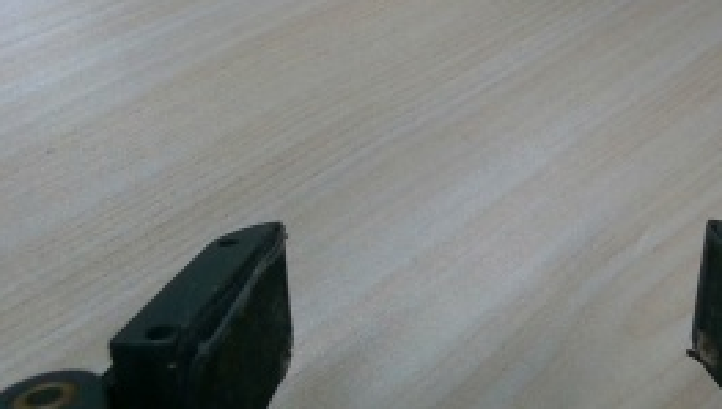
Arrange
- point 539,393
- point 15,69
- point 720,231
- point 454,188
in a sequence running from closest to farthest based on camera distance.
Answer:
point 720,231 → point 539,393 → point 454,188 → point 15,69

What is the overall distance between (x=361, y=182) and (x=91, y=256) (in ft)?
0.200

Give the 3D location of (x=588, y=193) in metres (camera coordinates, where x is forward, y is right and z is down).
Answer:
(0.144, 0.058, -0.003)

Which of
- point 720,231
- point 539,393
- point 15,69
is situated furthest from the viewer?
point 15,69

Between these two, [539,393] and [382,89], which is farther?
[382,89]

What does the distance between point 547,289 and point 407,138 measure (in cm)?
5.3

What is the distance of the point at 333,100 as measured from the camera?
0.529 feet

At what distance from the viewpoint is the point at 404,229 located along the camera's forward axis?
0.460ft

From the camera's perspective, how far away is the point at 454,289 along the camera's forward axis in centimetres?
13.2

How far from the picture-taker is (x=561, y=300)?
0.129 meters

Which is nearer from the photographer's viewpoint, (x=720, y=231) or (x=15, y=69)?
(x=720, y=231)

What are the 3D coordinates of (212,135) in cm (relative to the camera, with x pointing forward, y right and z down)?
(15.5, -3.6, -1.7)

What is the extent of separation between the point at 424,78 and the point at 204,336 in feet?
0.371

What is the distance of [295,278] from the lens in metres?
0.134

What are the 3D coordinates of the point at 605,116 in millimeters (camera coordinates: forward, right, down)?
(158, 68, -24)

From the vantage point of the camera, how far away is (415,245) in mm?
138

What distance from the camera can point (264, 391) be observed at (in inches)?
3.45

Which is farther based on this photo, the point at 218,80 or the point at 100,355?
the point at 218,80

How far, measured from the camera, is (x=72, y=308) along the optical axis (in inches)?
5.18

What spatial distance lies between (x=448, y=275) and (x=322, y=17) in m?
0.089

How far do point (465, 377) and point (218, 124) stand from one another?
0.088 m

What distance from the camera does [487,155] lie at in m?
0.151

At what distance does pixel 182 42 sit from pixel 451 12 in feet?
0.254
